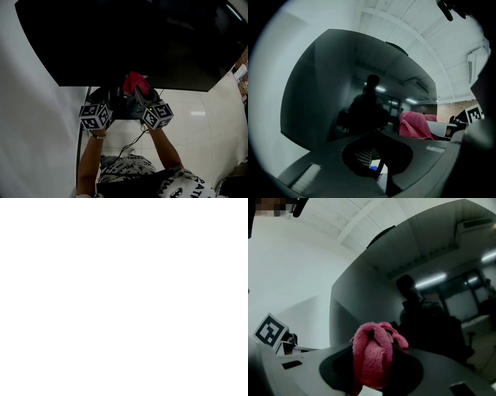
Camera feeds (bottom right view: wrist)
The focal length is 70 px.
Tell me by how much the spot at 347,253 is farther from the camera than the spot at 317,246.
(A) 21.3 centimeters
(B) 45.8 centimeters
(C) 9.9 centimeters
B

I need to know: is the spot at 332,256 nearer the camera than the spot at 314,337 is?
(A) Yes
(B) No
B

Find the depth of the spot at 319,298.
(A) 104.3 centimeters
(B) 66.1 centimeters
B

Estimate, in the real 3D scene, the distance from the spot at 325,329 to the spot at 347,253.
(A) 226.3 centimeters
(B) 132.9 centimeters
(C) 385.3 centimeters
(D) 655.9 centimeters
B

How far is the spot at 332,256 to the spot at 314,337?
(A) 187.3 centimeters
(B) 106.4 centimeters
B

